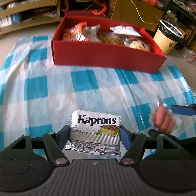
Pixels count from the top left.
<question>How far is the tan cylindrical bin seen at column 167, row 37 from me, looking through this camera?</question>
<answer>70.0 cm</answer>
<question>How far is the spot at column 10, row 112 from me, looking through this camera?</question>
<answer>17.7 cm</answer>
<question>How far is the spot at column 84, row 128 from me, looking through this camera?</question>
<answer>13.8 cm</answer>
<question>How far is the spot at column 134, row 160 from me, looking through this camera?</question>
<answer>5.9 cm</answer>
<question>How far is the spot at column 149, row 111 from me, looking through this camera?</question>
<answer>24.2 cm</answer>
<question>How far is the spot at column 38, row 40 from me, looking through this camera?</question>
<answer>29.9 cm</answer>
